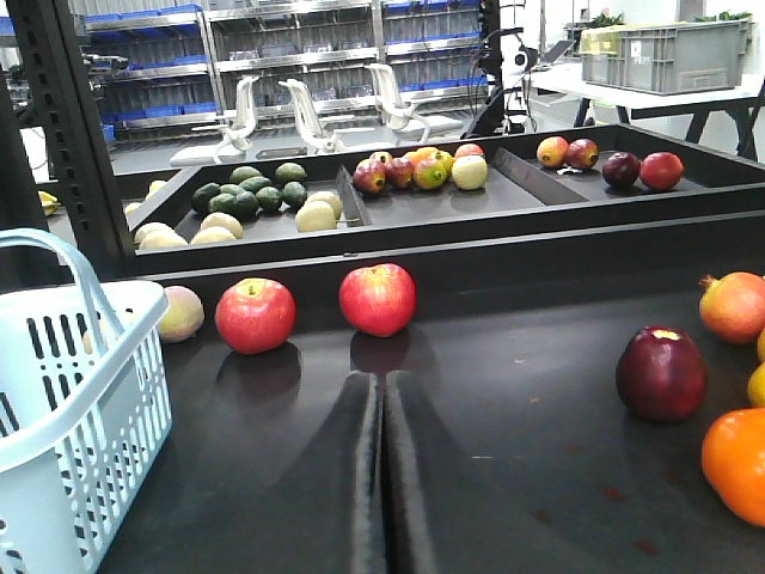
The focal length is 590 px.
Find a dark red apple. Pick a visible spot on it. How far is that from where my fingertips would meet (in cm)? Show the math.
Where the fingertips would meet: at (379, 417), depth ≈ 12.0 cm
Dark red apple: at (661, 373), depth ≈ 51.7 cm
Forward = object depth - fingertip depth = 51.7 - 12.0 = 39.7 cm
Right of the fingertips ≈ 24.5 cm
Down from the fingertips ≈ 6.0 cm
Straight-line distance = √(forward² + right² + down²) = √(39.7² + 24.5² + 6.0²) = 47.0 cm
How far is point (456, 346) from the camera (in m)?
0.723
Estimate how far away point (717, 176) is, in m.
1.184
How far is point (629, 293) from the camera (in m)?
0.814
